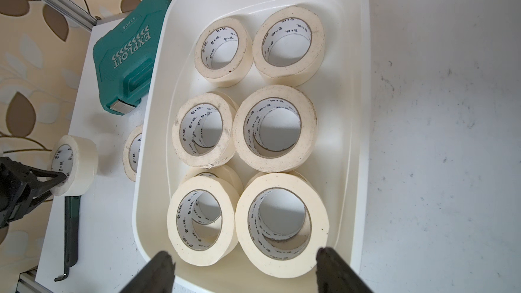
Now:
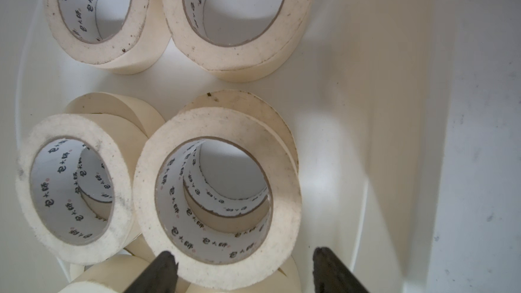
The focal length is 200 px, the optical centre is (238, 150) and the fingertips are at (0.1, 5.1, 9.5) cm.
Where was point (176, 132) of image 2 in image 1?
[258, 96]
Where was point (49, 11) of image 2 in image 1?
[196, 57]
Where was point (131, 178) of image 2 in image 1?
[232, 119]
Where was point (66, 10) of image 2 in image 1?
[203, 57]
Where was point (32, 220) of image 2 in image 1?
[176, 145]
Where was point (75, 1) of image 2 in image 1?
[206, 53]
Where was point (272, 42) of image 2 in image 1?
[304, 63]
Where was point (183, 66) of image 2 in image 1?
[255, 81]
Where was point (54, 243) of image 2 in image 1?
[185, 156]
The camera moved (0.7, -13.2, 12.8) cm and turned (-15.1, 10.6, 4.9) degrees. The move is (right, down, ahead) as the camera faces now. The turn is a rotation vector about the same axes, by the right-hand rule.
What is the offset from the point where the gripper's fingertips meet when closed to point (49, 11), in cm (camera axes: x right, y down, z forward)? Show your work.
Same point in image 1: (196, 57)
Lens distortion: small
Corrected for the turn = (196, 57) rotated by (15.1, -10.6, -4.9) degrees = (130, -21)
Shift in x = 130 - 49 = 81 px
Pixels from centre = 130 - 238 = -108 px
Depth = (focal length * move right - pixels from centre * move ahead) / shift = (200 * 0.7 - (-108) * 12.8) / 81 = (140 - (-1382.4)) / 81 = 1522.4 / 81 = 18.8 cm
Right of the camera ~ -17.9 cm
Down from the camera ~ -12.2 cm
From the fingertips = (right, down, depth) - fingertips = (-17.9, -12.2, 18.8) - (0.1, 5.1, 9.5) = (-18.0, -17.3, 9.3) cm
If I closed now, would that point be between the fingertips? no
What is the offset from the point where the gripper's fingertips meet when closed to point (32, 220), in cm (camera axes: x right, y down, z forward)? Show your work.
Same point in image 1: (176, 145)
Lens distortion: small
Corrected for the turn = (176, 145) rotated by (15.1, -10.6, -4.9) degrees = (126, 96)
Shift in y = 96 - 220 = -124 px
Pixels from centre = 96 - 150 = -54 px
Depth = (focal length * move down - pixels from centre * move ahead) / shift = (200 * (-13.2) - (-54) * 12.8) / (-124) = (-2640 - (-691.2)) / (-124) = -1948.8 / (-124) = 15.7 cm
Right of the camera ~ -16.3 cm
Down from the camera ~ 5.2 cm
From the fingertips = (right, down, depth) - fingertips = (-16.3, 5.2, 15.7) - (0.1, 5.1, 9.5) = (-16.4, 0.1, 6.2) cm
If I closed now, would that point be between the fingertips? no
